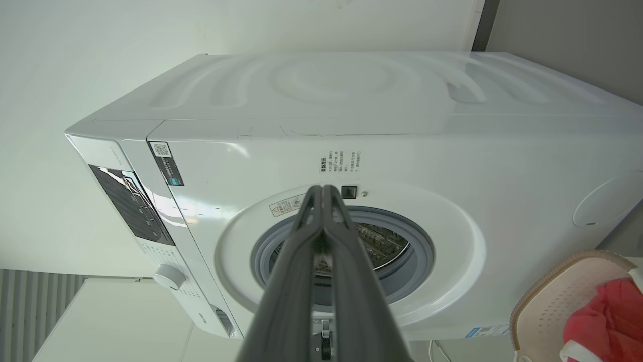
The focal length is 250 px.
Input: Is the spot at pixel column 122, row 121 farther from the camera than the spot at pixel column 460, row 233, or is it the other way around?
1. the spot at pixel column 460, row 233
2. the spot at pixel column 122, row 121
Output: 1
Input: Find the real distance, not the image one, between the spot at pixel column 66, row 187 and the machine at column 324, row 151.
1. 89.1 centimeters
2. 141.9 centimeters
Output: 2
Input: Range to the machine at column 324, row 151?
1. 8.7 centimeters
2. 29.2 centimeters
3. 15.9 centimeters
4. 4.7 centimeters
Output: 2
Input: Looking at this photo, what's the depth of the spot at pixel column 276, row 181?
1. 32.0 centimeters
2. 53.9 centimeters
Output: 1
